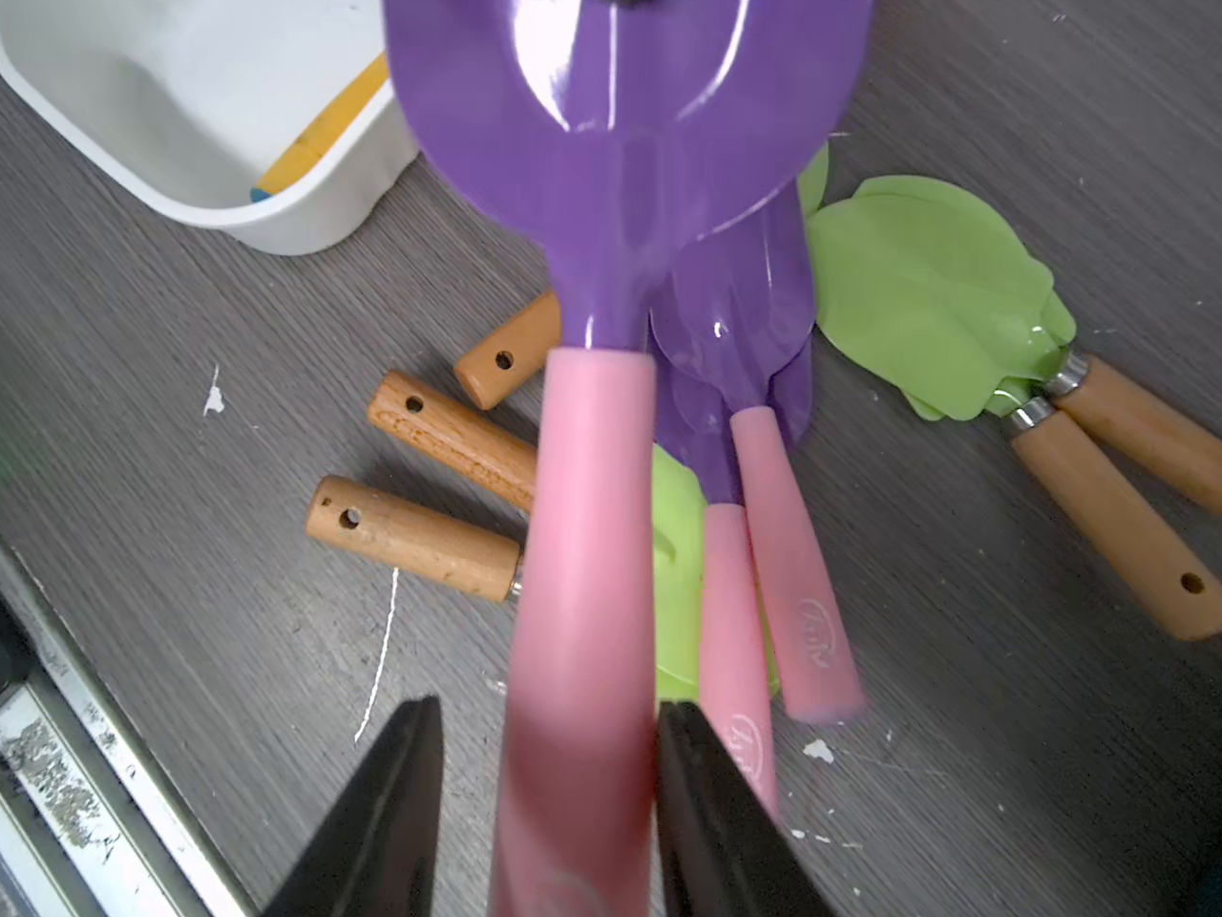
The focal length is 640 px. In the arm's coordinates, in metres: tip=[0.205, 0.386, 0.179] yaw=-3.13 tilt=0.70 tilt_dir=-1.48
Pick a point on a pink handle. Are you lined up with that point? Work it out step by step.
Pink handle: pixel (576, 792)
Spot straight below the gripper: (565, 731)
Offset right in the picture: about 0.003 m
Offset up in the picture: about -0.001 m
Picture right, in the arm's axes = (cos(yaw), sin(yaw)) = (cos(-3.13), sin(-3.13)) = (-1.000, -0.012)
Picture up, in the arm's axes = (-sin(yaw), cos(yaw)) = (0.012, -1.000)
Move = offset right * picture right + offset up * picture up = 0.003 * (-1.000, -0.012) + (-0.001) * (0.012, -1.000) = (-0.003, 0.001) m
New position = tip + move = (0.205, 0.386) + (-0.003, 0.001) = (0.202, 0.387) m
Length of the move = sqrt((-0.003)^2 + 0.001^2) = 0.003 m
Lined up (within 0.02 m)? 0.003 < 0.02, so yes
